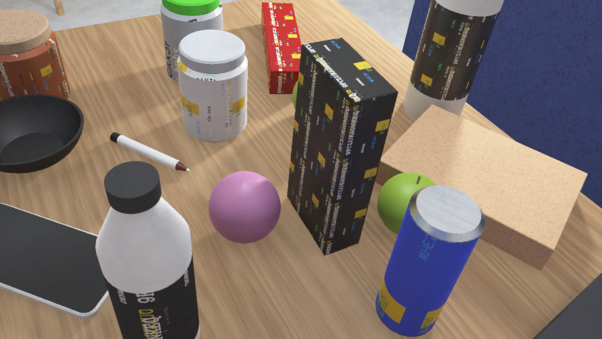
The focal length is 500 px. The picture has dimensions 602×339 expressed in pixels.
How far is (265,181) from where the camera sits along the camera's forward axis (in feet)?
1.50

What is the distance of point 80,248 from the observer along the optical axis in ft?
1.48

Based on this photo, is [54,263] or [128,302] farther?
[54,263]

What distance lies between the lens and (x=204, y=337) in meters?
0.41

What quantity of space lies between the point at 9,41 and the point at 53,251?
0.767ft

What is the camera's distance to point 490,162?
1.795 feet

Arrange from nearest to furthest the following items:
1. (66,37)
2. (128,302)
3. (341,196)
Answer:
(128,302) < (341,196) < (66,37)

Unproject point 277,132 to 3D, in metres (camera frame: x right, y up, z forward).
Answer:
(-0.028, 0.044, 0.604)

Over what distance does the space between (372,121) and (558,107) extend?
0.62m

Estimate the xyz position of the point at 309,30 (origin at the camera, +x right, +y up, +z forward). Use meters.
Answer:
(0.013, 0.219, 0.795)

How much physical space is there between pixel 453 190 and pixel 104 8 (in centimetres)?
205.6

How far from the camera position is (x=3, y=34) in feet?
1.74

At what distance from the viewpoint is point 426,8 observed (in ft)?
3.46

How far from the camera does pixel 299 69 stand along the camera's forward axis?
421mm

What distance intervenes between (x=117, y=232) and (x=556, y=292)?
39.5 cm

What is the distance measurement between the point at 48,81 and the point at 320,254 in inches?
14.32

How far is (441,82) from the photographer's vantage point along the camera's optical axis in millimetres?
598

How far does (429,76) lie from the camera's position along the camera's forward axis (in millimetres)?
602

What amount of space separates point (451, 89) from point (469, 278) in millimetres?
238

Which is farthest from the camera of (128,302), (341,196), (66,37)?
(66,37)

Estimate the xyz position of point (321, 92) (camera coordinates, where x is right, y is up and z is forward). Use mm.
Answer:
(16, 60, 396)

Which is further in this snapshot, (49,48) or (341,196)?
(49,48)

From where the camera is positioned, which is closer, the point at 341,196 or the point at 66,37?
the point at 341,196
